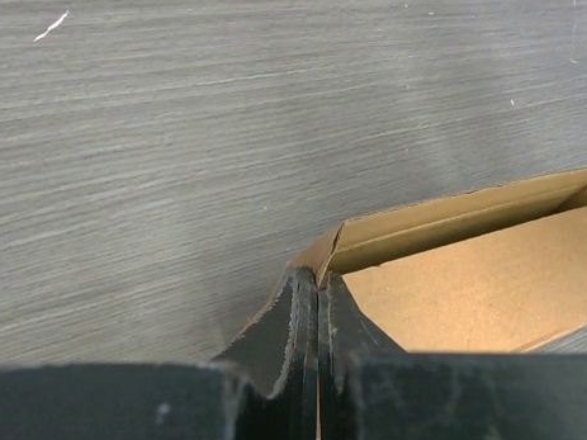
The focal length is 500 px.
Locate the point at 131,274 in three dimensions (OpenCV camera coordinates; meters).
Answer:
(-0.077, 0.026, 0.243)

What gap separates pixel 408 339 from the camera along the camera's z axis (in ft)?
0.54

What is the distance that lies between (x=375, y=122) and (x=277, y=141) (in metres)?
0.07

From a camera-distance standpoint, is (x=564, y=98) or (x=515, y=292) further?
(x=564, y=98)

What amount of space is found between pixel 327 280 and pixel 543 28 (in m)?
0.39

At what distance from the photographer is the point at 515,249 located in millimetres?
196

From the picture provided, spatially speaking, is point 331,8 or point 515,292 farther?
point 331,8

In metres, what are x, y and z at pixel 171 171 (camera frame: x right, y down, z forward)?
(-0.063, -0.025, 0.266)

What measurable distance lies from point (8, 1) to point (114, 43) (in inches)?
2.11

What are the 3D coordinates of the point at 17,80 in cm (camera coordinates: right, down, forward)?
(-13.6, -6.9, 25.5)

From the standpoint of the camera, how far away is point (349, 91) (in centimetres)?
32.0

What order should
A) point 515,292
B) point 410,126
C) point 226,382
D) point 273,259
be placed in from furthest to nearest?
point 410,126 → point 273,259 → point 515,292 → point 226,382

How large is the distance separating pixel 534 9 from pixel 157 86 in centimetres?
32.8

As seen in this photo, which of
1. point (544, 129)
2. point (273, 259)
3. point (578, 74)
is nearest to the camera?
point (273, 259)

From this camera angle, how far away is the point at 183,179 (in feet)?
0.87

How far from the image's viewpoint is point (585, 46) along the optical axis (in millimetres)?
419

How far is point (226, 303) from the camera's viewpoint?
0.831 feet

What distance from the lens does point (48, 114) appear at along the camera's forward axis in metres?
0.26

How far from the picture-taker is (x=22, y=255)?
0.758ft

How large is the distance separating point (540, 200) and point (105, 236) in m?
0.20

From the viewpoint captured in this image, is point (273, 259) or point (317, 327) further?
point (273, 259)

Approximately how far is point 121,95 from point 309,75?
11.3 cm

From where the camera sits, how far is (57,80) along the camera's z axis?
26.2cm
